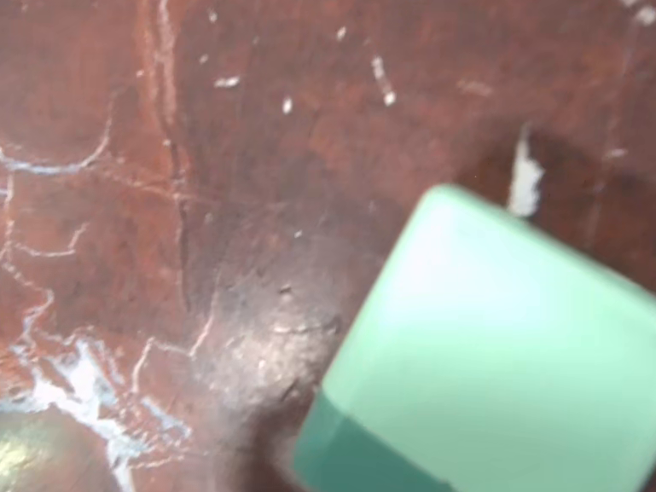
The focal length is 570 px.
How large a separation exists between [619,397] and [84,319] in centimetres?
10.5

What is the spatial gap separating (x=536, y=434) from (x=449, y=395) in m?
0.01

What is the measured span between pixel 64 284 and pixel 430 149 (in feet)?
0.28

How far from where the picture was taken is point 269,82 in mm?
108

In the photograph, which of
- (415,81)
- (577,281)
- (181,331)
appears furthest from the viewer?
(181,331)

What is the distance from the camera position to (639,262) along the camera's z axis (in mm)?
91

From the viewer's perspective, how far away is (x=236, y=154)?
111 mm

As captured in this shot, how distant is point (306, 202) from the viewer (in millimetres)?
108

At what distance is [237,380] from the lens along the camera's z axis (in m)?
0.12

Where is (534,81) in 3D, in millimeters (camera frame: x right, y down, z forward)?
(33, -25, 93)

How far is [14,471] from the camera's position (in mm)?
138

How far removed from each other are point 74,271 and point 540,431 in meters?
0.10

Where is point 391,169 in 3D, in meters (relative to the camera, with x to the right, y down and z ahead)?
(0.011, -0.013, 0.102)

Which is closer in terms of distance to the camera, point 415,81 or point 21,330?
point 415,81

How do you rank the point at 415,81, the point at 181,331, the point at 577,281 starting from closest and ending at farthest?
1. the point at 577,281
2. the point at 415,81
3. the point at 181,331

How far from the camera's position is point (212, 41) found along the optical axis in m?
0.11

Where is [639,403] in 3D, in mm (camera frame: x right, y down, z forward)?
(37, 18, 70)

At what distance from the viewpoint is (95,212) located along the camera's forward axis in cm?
12.3

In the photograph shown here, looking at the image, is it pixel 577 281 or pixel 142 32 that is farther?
pixel 142 32

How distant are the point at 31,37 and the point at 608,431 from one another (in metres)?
0.13

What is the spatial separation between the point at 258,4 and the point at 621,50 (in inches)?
2.47

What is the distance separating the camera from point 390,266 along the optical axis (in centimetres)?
7.9

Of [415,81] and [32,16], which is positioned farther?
[32,16]
